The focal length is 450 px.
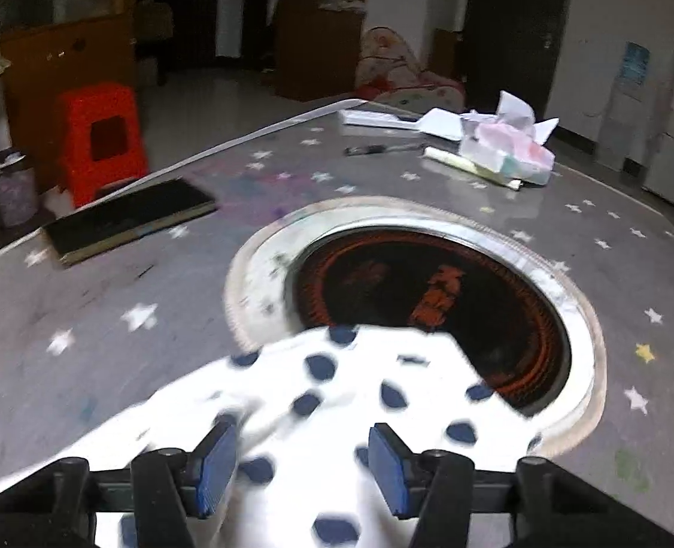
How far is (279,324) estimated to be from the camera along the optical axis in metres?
0.30

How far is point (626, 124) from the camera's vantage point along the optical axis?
3.55 metres

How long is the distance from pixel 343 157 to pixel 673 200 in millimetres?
4259

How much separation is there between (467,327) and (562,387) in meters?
0.09

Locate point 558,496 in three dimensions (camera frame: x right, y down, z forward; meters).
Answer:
(0.044, 0.042, 0.071)

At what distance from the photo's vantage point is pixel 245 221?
1.342 ft

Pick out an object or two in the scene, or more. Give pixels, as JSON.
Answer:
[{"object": "garment", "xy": [350, 389]}]

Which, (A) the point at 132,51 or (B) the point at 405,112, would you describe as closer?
(B) the point at 405,112

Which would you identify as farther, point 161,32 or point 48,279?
point 161,32

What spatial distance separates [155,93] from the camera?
137.65 inches

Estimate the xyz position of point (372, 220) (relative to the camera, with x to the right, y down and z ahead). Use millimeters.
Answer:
(36, -55, 451)

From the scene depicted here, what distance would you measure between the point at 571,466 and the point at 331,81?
3.99 m

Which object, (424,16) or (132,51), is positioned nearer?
(132,51)

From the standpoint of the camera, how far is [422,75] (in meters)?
3.60

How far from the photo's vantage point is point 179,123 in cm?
278.5

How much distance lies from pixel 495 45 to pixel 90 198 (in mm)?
4125

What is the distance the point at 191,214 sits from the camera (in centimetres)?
39.6

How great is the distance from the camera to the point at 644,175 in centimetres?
347.1
